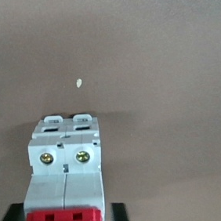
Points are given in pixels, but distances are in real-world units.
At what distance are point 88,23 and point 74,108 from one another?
5.1 centimetres

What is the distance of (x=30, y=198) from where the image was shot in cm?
13.6

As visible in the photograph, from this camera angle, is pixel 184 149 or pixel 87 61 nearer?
pixel 87 61

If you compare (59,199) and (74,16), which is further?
(74,16)

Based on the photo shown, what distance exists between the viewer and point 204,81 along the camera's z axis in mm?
187

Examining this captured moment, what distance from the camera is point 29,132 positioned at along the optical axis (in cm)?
19.0

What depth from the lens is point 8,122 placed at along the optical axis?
18.6cm

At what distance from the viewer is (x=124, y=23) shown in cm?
17.2

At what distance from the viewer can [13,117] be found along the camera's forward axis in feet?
0.609

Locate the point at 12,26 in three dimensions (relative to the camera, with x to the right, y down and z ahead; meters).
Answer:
(-0.056, -0.048, 0.167)

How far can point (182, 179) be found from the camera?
0.210 meters

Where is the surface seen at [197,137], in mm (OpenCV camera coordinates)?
(56, 17, 200)

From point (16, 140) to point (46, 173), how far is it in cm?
5.1

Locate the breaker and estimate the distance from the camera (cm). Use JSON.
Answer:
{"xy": [67, 209], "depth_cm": 13.3}

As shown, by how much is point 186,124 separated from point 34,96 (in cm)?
9.7

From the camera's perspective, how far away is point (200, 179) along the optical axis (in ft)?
0.691

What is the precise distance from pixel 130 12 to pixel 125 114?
61mm
